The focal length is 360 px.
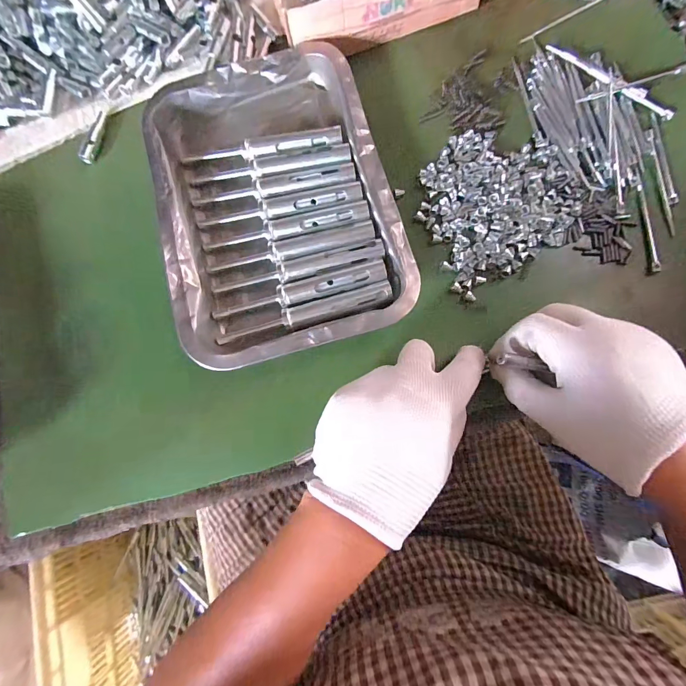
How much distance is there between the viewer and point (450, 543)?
354mm

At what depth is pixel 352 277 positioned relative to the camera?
0.289 m

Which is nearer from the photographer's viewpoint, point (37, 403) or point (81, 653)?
point (37, 403)

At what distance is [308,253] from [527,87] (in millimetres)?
241

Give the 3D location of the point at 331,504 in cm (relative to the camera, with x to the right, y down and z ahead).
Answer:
(-0.6, 9.0, 20.3)

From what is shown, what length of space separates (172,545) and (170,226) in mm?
761

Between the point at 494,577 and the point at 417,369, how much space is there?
0.222 m

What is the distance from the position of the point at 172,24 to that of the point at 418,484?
1.552 ft

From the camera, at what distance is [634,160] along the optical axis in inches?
11.49

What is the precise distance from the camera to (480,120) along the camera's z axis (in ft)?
1.021

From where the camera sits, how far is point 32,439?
326mm

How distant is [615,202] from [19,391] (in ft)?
1.747

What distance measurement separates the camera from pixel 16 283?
0.344 meters

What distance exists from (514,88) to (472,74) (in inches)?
1.51

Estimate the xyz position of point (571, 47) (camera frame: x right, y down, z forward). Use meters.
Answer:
(0.199, -0.257, 0.316)

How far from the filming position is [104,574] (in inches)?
28.65

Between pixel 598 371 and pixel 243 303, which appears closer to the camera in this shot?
pixel 598 371

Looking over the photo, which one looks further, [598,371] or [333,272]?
[333,272]

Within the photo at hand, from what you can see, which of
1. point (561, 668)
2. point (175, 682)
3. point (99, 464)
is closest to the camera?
point (561, 668)

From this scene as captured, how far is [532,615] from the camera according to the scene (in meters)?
0.231

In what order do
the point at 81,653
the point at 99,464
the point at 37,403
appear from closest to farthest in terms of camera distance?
1. the point at 37,403
2. the point at 99,464
3. the point at 81,653

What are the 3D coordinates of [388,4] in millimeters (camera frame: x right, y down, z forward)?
(38, -283, 303)

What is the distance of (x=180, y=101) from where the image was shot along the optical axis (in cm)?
32.0
